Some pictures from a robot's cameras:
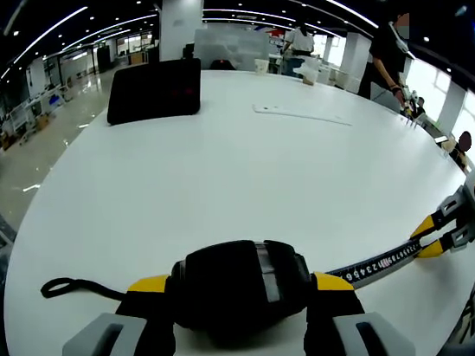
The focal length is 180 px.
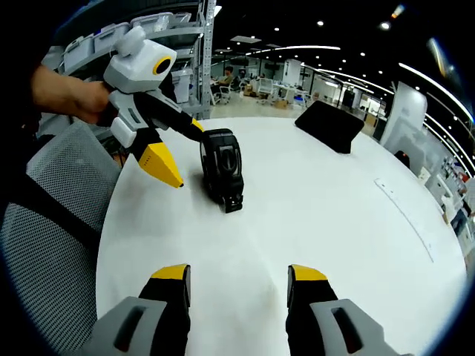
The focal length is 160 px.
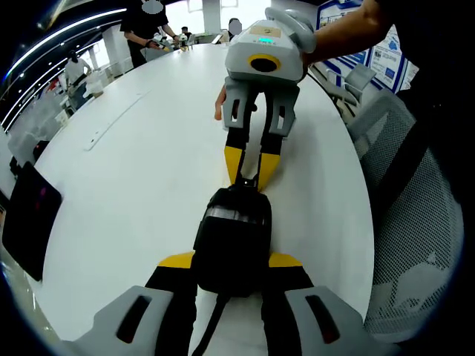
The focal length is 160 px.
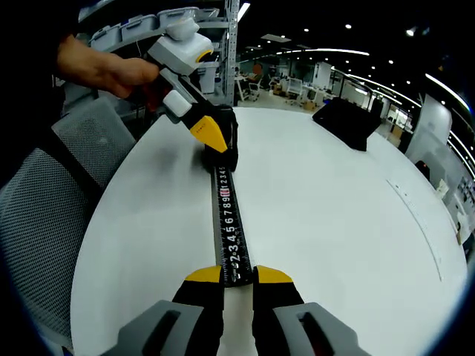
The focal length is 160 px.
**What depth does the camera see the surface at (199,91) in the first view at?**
Approximately 384mm.

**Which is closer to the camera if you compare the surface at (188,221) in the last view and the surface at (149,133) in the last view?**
The surface at (188,221) in the last view is the nearer one.

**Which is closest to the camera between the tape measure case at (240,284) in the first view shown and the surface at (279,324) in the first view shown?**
The nearer one is the tape measure case at (240,284) in the first view shown.

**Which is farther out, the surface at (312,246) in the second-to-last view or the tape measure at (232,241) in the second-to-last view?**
The surface at (312,246) in the second-to-last view, I'd say.

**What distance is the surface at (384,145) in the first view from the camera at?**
I'd estimate 424mm.

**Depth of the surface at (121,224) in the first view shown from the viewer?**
That's 183mm.

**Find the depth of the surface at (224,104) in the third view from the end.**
3456mm, roughly.

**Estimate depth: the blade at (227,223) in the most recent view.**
Looks like 148mm.

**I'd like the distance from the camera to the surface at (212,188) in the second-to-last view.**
Close to 205mm.

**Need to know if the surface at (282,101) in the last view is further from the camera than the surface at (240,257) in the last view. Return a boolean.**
True

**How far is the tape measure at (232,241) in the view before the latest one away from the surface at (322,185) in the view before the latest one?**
The distance is about 184mm.

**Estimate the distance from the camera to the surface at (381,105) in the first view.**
The camera is 1065mm from the surface at (381,105) in the first view.

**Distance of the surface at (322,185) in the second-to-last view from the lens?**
The depth is 207mm.

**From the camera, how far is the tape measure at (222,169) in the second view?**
193mm.

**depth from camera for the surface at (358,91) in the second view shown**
Roughly 3604mm from the viewpoint.

